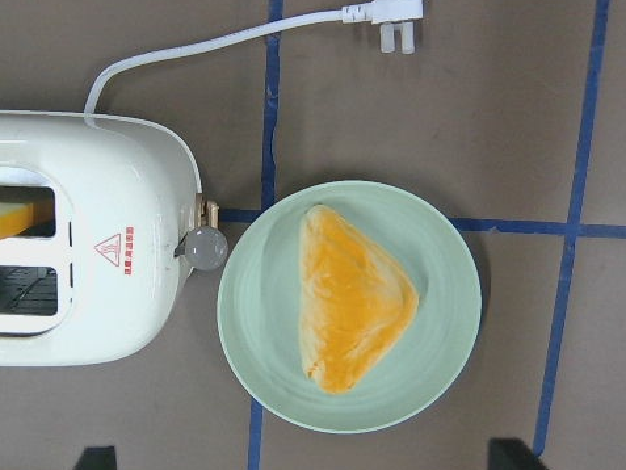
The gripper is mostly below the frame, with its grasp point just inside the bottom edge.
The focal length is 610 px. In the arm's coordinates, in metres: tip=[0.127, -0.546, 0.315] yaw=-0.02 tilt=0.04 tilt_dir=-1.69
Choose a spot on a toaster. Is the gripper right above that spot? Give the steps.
Toaster: pixel (76, 290)
Where the gripper would land: (271, 256)
Offset right in the image ≈ -0.105 m
Offset up in the image ≈ 0.011 m, ignoring height (the point only appears below the landing spot because of the viewpoint)
Image right, in the arm's axes = (cos(yaw), sin(yaw)) = (cos(-0.02), sin(-0.02)) = (1.000, -0.020)
Image up, in the arm's axes = (-sin(yaw), cos(yaw)) = (0.020, 1.000)
Move = offset right · image right + offset up · image up = -0.105 · (1.000, -0.020) + 0.011 · (0.020, 1.000) = (-0.105, 0.013) m
Target = tip + move = (0.127, -0.546) + (-0.105, 0.013) = (0.022, -0.533) m
Distance to move = √((-0.105)² + 0.013²) = 0.106 m
Lined up (within 0.02 m)? 0.106 ≥ 0.02, so no
